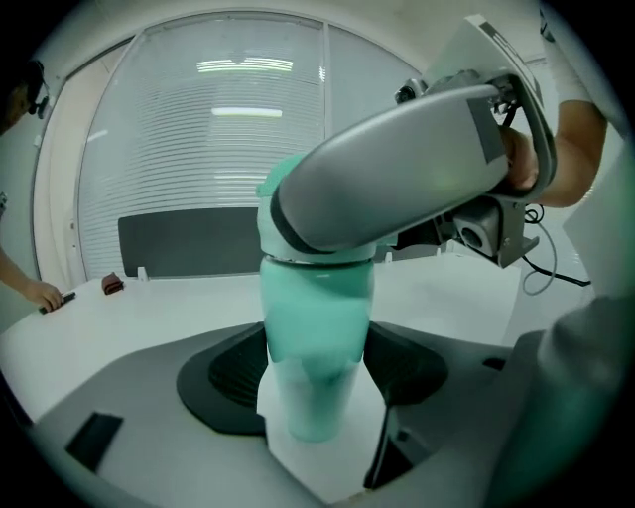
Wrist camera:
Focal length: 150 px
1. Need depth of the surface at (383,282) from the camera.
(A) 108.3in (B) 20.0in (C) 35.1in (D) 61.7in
B
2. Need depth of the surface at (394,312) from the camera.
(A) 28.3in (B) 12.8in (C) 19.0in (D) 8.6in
B
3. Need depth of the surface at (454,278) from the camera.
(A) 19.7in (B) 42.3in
A
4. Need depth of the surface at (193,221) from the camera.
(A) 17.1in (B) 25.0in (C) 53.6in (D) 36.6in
A
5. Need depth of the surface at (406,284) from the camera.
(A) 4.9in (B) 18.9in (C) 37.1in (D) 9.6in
B
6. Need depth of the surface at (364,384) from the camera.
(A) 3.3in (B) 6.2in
B
